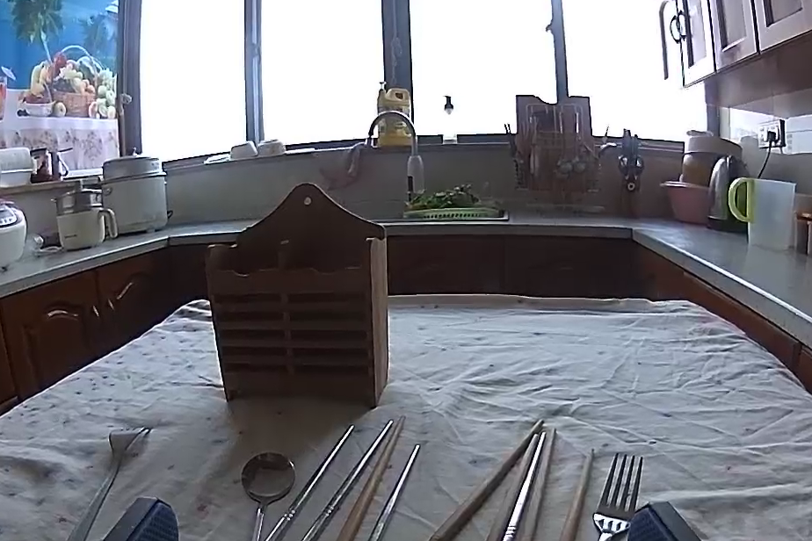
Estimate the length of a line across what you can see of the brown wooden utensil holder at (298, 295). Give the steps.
True size ≈ 18.8 cm
Edge pixels: (295, 188), (299, 395)
Size in the image = √((299 − 295)² + (395 − 188)²) = 207 px
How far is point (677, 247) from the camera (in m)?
0.98
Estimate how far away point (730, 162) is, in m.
1.25
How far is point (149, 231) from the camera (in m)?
1.89
